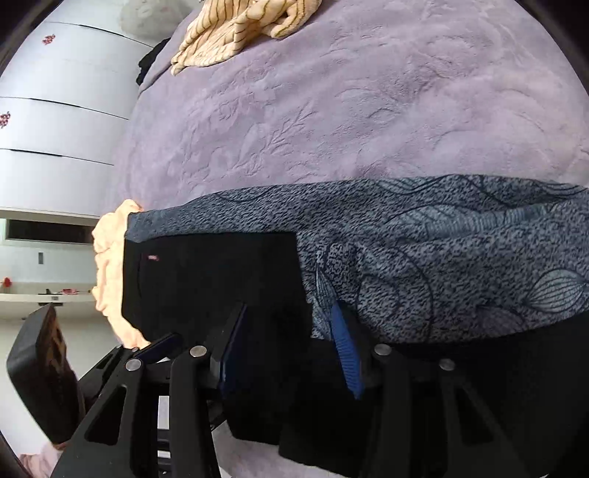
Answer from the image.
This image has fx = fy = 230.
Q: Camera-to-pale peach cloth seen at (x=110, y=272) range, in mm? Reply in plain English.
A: From the viewpoint of this photo, the pale peach cloth seen at (x=110, y=272) is 435mm away.
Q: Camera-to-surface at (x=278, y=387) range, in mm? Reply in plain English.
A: From the viewpoint of this photo, the surface at (x=278, y=387) is 136mm away.
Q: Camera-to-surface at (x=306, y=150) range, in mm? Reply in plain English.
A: From the viewpoint of this photo, the surface at (x=306, y=150) is 156mm away.
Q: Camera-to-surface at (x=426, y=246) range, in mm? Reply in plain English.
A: From the viewpoint of this photo, the surface at (x=426, y=246) is 93mm away.
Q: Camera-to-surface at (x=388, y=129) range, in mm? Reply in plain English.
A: From the viewpoint of this photo, the surface at (x=388, y=129) is 121mm away.
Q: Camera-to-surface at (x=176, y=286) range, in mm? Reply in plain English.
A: From the viewpoint of this photo, the surface at (x=176, y=286) is 212mm away.
